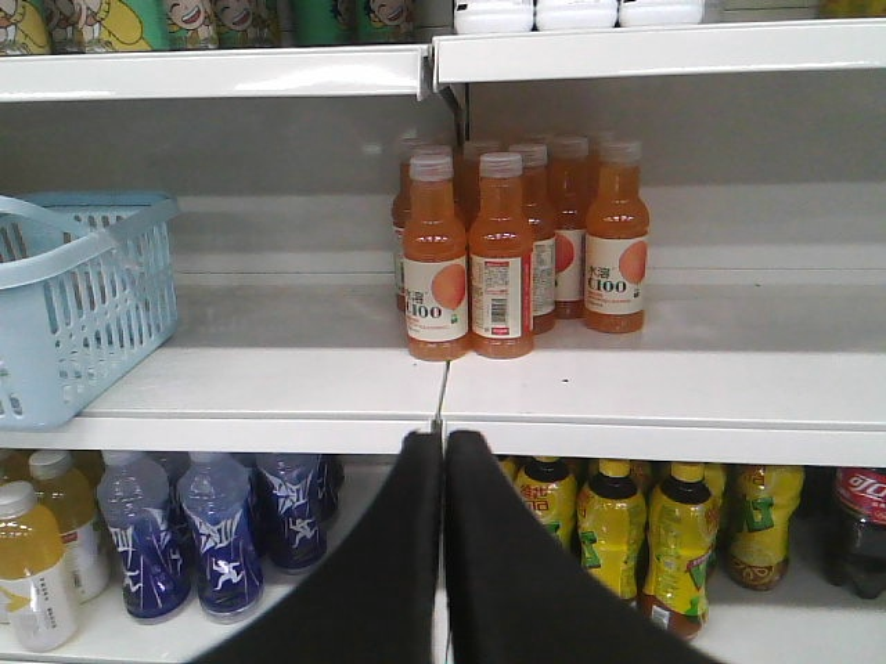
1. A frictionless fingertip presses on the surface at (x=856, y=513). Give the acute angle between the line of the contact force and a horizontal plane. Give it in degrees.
10°
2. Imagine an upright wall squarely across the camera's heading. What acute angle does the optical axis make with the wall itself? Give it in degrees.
66°
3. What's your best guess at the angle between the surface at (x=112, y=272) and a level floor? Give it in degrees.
82°
